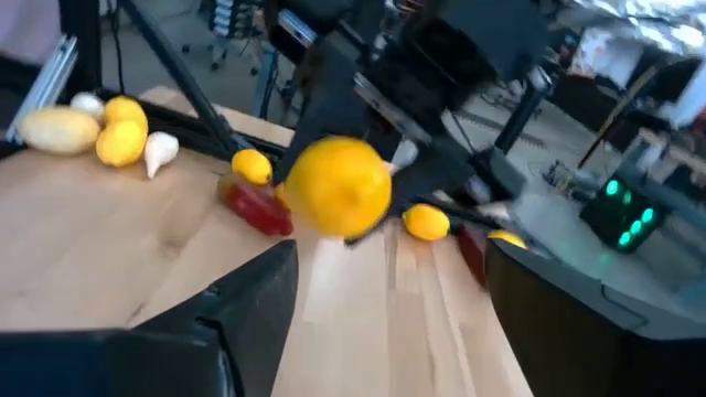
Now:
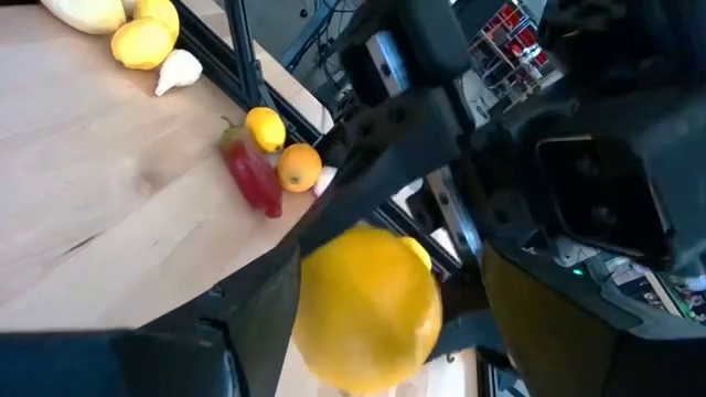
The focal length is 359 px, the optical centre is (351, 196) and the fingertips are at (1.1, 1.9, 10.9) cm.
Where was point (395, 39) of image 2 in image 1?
[292, 11]
